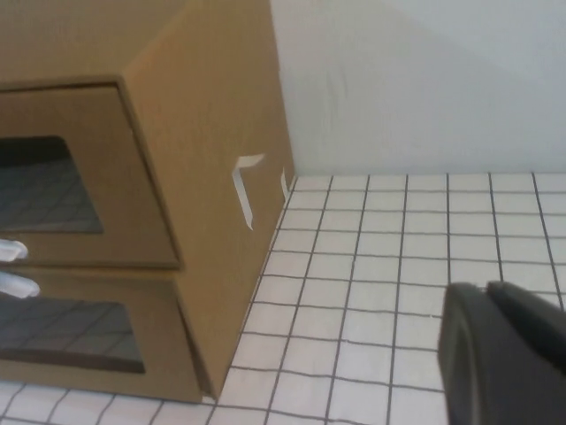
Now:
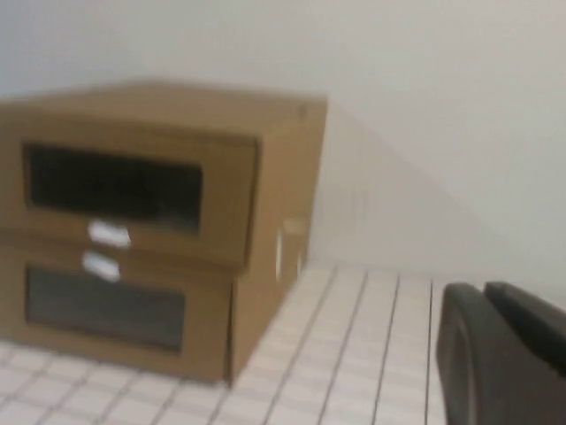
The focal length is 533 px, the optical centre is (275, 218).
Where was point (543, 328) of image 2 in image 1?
on the gripper
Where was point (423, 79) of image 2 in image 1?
out of view
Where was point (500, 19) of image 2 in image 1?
out of view
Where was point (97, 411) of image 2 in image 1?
out of view
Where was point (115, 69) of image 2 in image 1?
out of view
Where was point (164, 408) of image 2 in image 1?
out of view
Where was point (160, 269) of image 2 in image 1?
[77, 282]
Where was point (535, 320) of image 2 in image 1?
on the gripper
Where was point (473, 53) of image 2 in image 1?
out of view
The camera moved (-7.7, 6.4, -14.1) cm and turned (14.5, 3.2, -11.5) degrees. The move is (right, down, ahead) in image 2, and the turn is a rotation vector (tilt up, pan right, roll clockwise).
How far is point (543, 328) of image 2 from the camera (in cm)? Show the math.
In image 1: it moves with the camera, so can't triangulate
Depth by eye ≈ 8.9 cm
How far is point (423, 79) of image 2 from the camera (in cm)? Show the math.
In image 1: out of view, so can't triangulate
Depth by eye ≈ 72.4 cm
